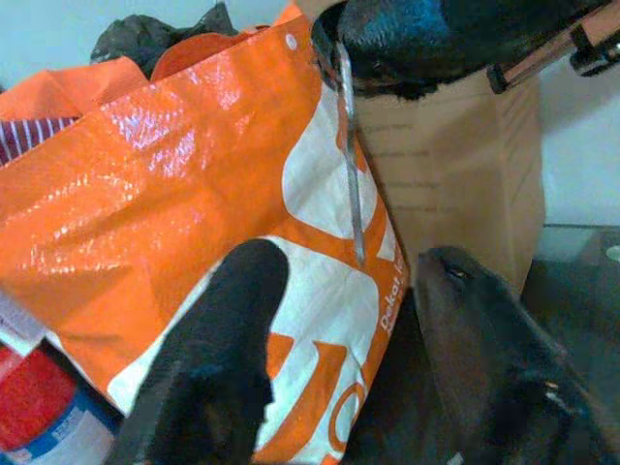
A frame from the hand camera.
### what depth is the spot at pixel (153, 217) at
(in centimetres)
23.1

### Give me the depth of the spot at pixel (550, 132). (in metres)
0.495

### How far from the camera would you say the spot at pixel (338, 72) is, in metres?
0.077

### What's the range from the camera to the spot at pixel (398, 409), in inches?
14.9

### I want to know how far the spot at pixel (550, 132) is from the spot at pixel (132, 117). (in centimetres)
49.0

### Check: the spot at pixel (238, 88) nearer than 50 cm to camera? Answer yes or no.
yes

